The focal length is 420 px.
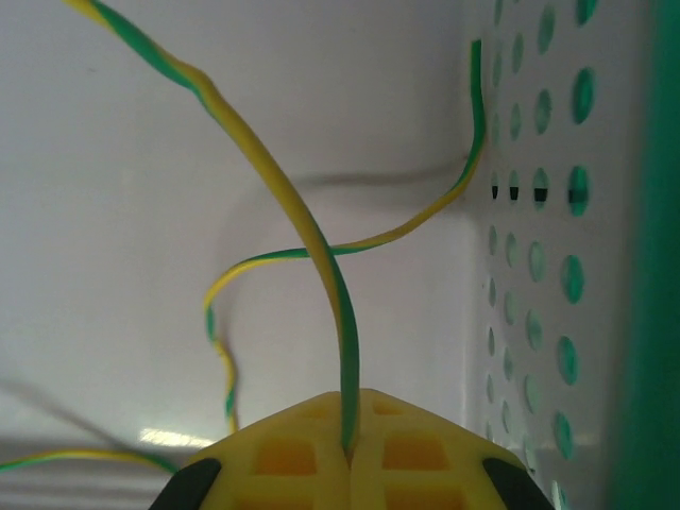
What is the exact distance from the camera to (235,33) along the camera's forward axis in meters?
0.130

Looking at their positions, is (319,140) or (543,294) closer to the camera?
(543,294)

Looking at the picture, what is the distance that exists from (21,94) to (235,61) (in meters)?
0.076

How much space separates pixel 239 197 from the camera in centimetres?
14.0

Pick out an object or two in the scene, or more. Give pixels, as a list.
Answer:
- yellow-and-green cable (308,228)

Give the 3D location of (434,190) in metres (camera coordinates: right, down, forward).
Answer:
(0.029, -0.021, 0.131)

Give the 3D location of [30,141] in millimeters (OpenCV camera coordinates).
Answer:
(-108, -41, 145)

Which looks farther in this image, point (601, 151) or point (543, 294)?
point (543, 294)

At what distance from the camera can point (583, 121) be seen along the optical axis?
0.065 m

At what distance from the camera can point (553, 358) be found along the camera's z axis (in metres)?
0.079

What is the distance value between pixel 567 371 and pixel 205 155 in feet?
0.392

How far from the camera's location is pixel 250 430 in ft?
0.239

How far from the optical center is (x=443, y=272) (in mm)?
136

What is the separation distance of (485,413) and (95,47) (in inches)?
6.81

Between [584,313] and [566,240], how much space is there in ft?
0.043

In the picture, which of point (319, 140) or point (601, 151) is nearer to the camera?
point (601, 151)

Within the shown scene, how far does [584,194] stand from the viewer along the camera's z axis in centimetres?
6.5

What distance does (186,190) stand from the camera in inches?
5.57
